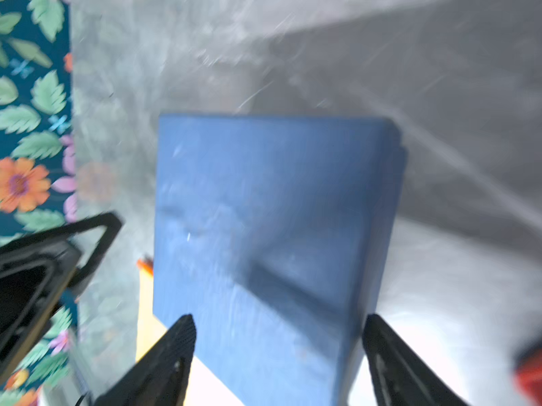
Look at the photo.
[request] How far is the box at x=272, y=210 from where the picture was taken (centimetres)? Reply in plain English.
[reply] The distance between the lens and the box at x=272, y=210 is 9.8 centimetres.
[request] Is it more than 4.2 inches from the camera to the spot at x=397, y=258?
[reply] Yes
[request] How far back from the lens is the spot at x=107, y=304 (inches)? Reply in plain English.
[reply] The camera is separated from the spot at x=107, y=304 by 17.1 inches.
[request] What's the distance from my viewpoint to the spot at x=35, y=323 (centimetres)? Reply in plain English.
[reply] In this image, the depth of the spot at x=35, y=323 is roughly 13.7 centimetres.
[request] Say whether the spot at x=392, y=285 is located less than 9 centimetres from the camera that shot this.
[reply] No
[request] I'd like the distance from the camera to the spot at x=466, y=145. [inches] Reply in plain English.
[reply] Seen from the camera, the spot at x=466, y=145 lies at a depth of 4.4 inches.
